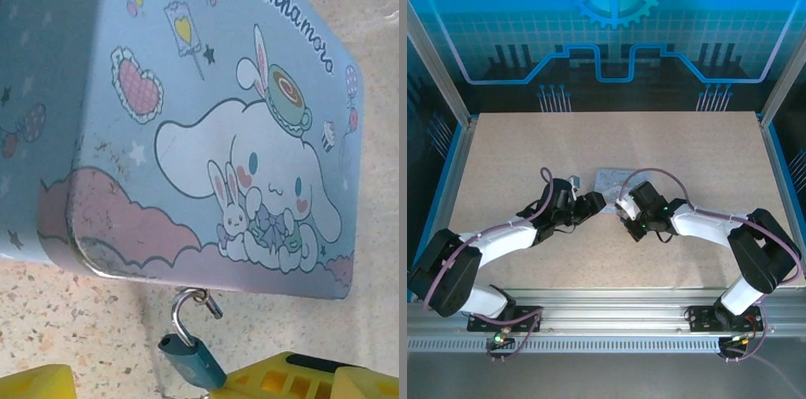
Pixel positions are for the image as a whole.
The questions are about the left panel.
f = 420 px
Prompt: Looking at this wrist-camera photo, should the end effector go up or down to be pointed right at the pale blue cartoon tin at (207,135)?
Response: Should be up.

Prompt: What forward advance puts the fingertips level with the pale blue cartoon tin at (207,135) in centimetres?
Response: Around 6.6 cm forward.

Prompt: Measure the sideways offset of the padlock at (188,360) from the jaws. Report lengths in centimetres.
Response: Best guess: 0.6 cm to the left.

